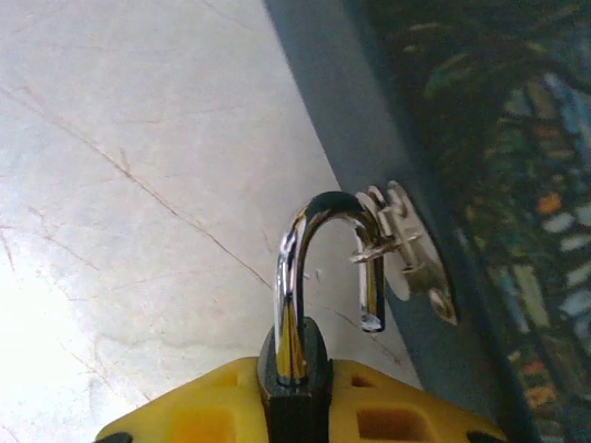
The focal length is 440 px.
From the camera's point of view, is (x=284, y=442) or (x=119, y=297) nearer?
(x=284, y=442)

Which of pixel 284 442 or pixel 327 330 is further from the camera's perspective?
pixel 327 330

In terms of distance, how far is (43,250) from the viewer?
0.406 feet

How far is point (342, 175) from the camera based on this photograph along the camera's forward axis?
4.64 inches

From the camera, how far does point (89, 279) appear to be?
12.4 centimetres

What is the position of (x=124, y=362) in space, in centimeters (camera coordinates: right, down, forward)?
(-5.0, 4.1, 12.5)

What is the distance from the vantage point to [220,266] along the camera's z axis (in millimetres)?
126

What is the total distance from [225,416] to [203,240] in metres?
0.063

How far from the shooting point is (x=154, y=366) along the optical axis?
0.126 meters

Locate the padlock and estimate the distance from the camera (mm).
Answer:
(291,322), 74 mm

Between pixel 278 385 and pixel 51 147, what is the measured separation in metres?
0.097

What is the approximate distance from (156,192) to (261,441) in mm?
82

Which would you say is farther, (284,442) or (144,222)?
(144,222)

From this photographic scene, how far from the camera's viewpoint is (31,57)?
12.3cm

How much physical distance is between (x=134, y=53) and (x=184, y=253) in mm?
59

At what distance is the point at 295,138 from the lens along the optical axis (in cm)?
12.6

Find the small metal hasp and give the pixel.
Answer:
[404,247]

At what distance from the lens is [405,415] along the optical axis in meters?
0.071

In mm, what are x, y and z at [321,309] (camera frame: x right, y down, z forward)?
(7, 26, 127)
